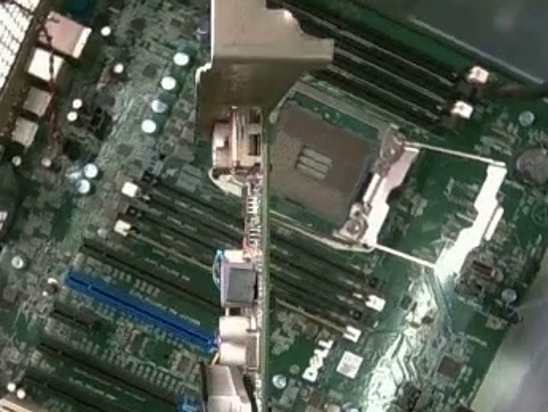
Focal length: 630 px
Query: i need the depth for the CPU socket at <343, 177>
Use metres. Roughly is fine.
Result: Approximately 0.36 m.
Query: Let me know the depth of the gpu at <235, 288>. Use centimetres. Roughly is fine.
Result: Somewhere near 15 cm.
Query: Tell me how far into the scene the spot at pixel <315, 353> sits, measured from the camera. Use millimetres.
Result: I'd say 358 mm.
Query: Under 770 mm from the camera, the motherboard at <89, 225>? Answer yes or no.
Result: yes
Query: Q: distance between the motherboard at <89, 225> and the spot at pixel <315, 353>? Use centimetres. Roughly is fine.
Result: Estimated: 15 cm.
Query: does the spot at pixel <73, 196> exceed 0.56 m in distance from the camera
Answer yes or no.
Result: no
